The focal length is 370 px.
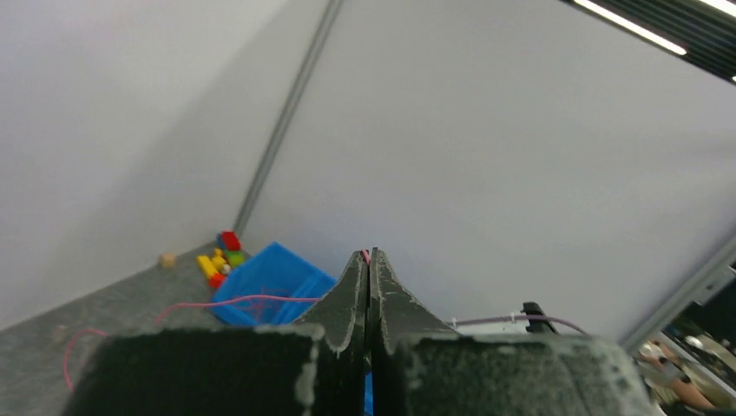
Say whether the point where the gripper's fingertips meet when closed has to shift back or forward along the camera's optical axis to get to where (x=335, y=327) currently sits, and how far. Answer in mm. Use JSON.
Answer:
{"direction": "back", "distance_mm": 71}

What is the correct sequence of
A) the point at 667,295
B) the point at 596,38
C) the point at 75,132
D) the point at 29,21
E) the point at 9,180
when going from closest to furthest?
the point at 29,21
the point at 9,180
the point at 75,132
the point at 596,38
the point at 667,295

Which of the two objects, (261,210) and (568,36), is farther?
(261,210)

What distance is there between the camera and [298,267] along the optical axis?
1011mm

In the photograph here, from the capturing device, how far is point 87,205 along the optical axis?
0.635m

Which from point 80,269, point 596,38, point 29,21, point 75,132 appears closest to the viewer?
point 29,21

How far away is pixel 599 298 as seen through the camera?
2.905 feet

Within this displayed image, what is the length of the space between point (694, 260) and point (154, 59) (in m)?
1.131

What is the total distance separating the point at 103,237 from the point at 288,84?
0.548 metres

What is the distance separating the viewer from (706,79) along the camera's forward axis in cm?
73.3

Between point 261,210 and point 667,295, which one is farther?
point 261,210

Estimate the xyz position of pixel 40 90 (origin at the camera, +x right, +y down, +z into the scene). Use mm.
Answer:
(-429, -152, 477)

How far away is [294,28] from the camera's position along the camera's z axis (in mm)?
861

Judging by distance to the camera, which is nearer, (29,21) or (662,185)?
(29,21)

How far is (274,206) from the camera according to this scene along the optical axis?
110.9cm

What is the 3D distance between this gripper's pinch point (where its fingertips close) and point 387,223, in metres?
0.863

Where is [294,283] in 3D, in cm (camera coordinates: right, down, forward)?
(-21.6, 20.8, 102.3)

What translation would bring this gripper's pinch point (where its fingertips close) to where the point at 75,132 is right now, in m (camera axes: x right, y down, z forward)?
(-0.438, -0.132, 0.396)

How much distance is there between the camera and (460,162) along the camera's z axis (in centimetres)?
91.8

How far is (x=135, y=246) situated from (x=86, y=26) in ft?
1.547

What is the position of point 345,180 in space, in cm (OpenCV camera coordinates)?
(-7.8, -7.5, 102.3)

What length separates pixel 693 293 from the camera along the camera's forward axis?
81.0 cm

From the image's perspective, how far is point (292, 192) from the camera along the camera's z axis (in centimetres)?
108.1

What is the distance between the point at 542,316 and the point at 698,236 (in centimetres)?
46.1

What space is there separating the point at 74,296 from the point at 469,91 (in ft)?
3.076

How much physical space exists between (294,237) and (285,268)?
12.0cm

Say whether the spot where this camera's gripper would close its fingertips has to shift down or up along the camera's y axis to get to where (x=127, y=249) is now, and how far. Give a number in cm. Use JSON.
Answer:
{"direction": "down", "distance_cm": 6.7}
